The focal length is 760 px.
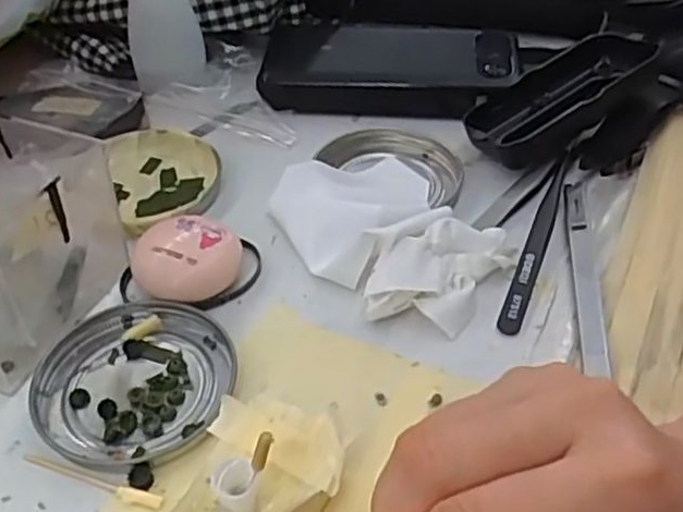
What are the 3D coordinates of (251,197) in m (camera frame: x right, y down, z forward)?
(-0.047, -0.030, 0.394)

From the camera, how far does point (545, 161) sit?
409 mm

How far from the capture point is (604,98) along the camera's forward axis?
1.295 feet

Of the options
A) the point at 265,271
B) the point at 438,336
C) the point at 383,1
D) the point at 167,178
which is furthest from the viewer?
the point at 383,1

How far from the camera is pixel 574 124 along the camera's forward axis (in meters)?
0.398

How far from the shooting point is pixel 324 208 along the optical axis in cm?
37.5

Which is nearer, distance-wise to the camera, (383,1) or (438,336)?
(438,336)

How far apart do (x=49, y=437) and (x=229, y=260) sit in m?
0.104

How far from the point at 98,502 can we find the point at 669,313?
9.60 inches

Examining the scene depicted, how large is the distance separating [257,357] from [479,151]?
0.179m

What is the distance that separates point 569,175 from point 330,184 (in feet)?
0.409

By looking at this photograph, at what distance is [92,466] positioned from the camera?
28.4cm

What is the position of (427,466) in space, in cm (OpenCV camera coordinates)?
(2.1, 5.2, 18.5)

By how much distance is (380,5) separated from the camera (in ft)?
1.745

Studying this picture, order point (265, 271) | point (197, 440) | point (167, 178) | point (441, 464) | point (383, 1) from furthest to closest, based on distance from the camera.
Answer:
point (383, 1)
point (167, 178)
point (265, 271)
point (197, 440)
point (441, 464)

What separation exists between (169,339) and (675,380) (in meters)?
0.213

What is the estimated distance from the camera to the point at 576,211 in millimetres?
378

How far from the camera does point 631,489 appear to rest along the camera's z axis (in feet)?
0.560

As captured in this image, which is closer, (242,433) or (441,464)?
(441,464)

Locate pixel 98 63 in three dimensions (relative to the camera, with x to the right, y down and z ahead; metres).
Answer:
(-0.155, -0.123, 0.485)

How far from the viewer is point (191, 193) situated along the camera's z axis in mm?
404

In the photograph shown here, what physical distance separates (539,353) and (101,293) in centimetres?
19.9

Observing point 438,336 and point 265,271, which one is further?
point 265,271
